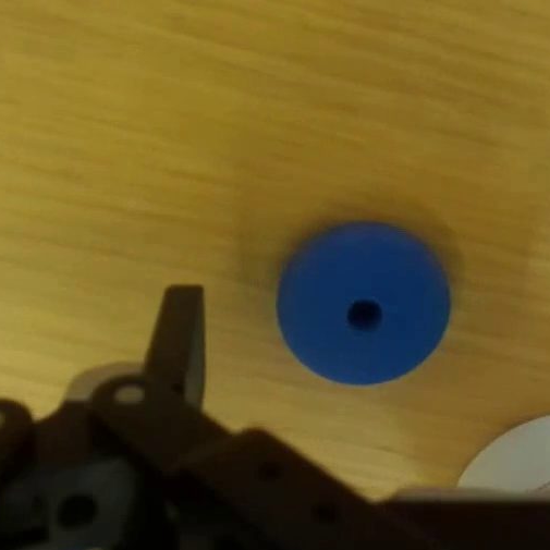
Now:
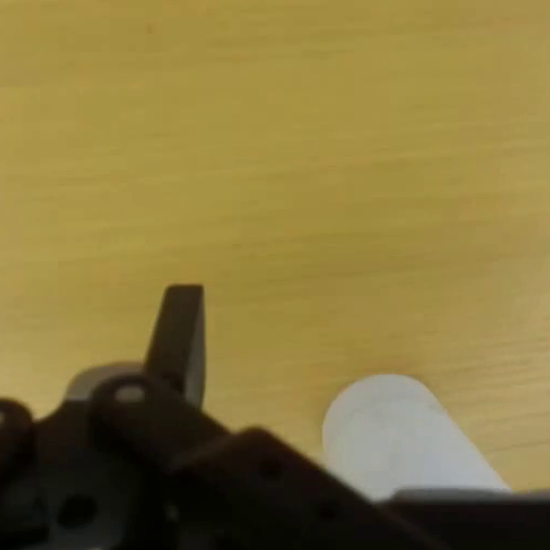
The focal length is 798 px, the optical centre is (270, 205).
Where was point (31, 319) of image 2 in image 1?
out of view
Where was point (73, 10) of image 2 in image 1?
out of view
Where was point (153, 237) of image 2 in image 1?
out of view
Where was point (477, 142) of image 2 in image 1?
out of view
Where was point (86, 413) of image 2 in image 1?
on the gripper
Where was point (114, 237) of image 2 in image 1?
out of view
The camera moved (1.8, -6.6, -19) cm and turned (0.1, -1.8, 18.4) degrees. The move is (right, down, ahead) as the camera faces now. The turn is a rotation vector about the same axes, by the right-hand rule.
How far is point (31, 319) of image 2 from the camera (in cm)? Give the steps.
In image 1: out of view, so can't triangulate
Estimated depth ≈ 34.9 cm
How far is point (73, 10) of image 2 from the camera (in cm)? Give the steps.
In image 1: out of view, so can't triangulate
Estimated depth ≈ 30.9 cm
